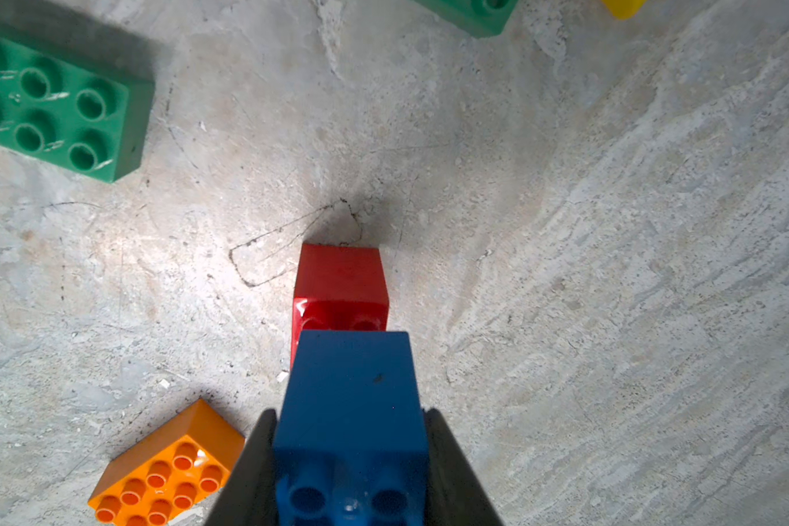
**Question:** how far is the orange brick at (159, 478) from the blue brick at (348, 437) in real life
Measure in cm. Leave out the unit.
**Answer:** 14.4

**Question:** The orange brick at (159, 478) less wide than 7.8 centimetres? True or false?
**Answer:** True.

